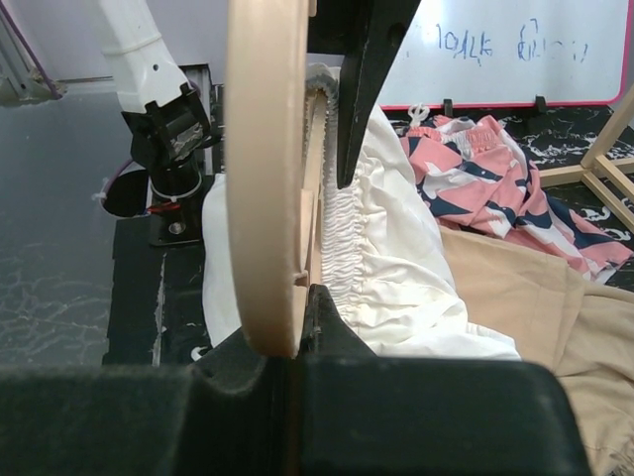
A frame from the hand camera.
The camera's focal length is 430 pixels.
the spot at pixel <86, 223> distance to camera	54.9 cm
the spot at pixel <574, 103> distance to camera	70.0 cm
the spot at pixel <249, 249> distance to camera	6.0 cm
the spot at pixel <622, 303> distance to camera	44.1 cm
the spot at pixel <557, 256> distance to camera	48.1 cm
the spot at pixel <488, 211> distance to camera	51.8 cm
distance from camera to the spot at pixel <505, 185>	54.2 cm
